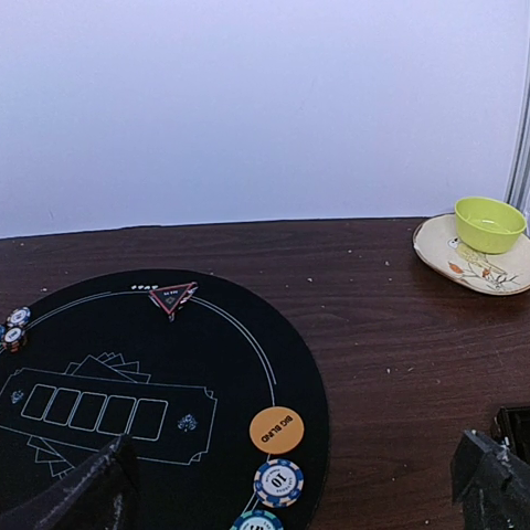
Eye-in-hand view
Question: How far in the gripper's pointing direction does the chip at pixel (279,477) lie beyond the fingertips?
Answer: about 0.115 meters

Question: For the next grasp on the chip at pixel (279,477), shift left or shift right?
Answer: left

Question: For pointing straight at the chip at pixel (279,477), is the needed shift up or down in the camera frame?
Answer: down

